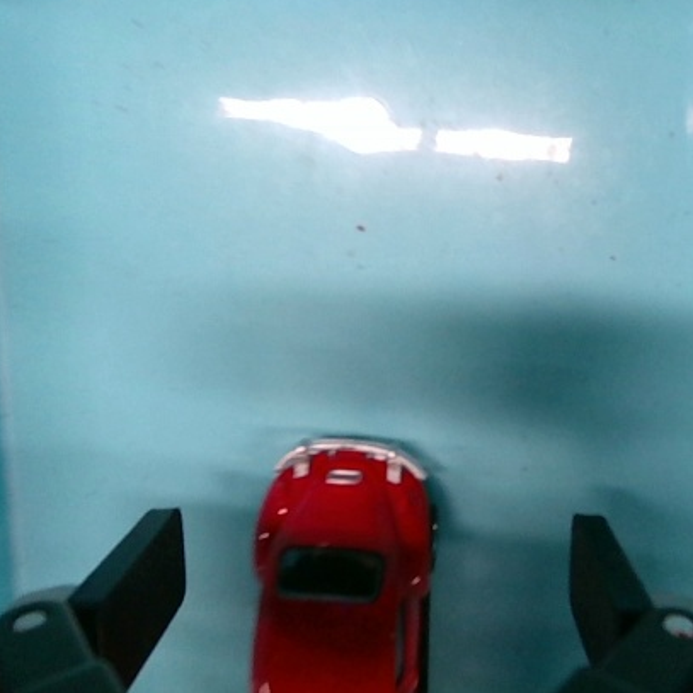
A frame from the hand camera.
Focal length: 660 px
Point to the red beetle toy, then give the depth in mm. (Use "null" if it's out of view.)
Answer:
(341, 567), 152 mm
